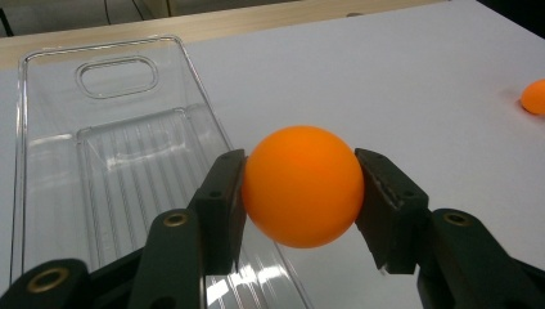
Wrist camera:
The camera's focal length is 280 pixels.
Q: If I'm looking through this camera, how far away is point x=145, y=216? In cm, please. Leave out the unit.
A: 20.0
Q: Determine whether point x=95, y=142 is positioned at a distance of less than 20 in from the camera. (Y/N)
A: Y.
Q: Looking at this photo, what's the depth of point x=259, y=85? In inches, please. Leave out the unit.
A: 11.8
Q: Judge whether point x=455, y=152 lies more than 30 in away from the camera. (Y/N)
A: N.
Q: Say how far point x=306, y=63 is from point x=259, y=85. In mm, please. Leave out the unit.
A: 74
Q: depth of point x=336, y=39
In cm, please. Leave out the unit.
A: 37.7
